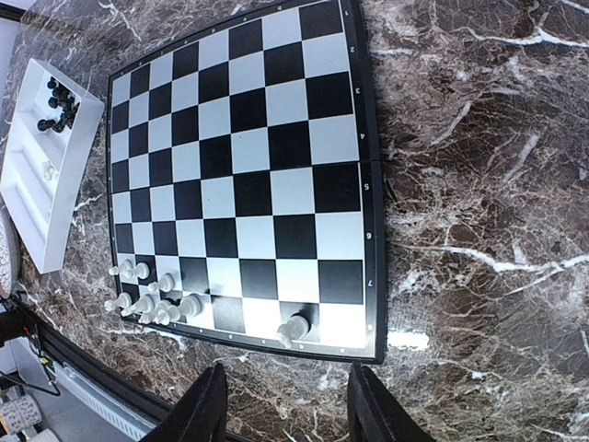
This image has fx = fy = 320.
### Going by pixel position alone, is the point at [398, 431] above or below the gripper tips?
below

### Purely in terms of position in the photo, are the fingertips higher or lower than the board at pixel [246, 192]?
lower

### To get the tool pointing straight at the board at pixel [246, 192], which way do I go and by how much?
left by 3.1cm and up by 0.6cm

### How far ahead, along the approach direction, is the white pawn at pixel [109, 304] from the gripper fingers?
around 15.2cm

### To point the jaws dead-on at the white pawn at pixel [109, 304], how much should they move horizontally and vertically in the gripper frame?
left by 18.0cm and down by 10.8cm

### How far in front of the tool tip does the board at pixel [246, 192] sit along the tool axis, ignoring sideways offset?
around 15.7cm

